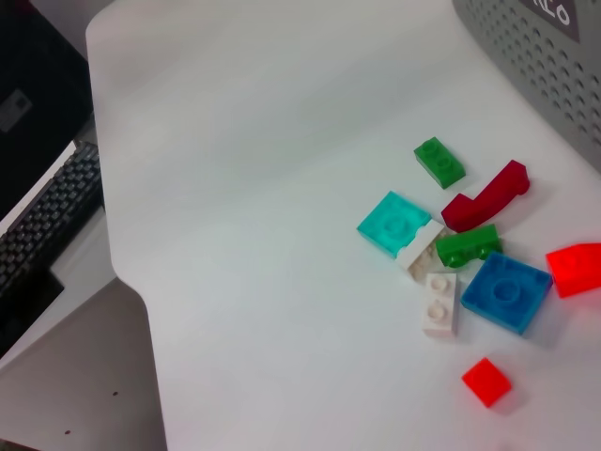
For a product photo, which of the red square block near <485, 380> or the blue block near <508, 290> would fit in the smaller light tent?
the red square block
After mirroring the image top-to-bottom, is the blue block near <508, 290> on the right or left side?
right
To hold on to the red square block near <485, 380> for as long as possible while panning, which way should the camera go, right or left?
right
